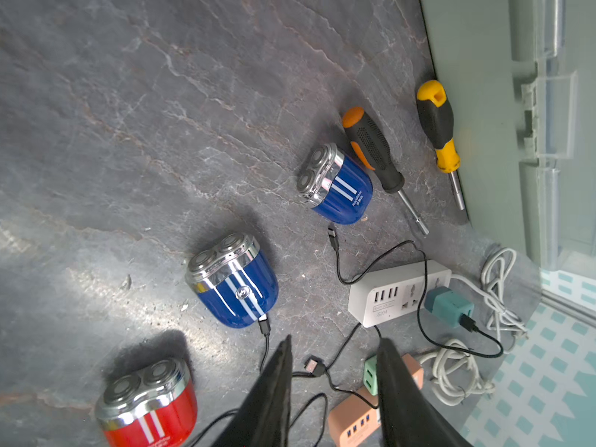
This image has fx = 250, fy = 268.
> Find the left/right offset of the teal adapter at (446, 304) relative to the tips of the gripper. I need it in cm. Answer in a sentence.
The off-center distance of the teal adapter at (446, 304) from the gripper centerline is 14.5 centimeters right.
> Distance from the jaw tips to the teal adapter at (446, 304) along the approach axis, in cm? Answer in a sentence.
Looking down the gripper's axis, the fingertips are behind the teal adapter at (446, 304) by 17.3 centimeters.
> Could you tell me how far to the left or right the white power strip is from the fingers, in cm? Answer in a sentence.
Laterally, the white power strip lies away from the gripper tips by 6.2 centimeters right.
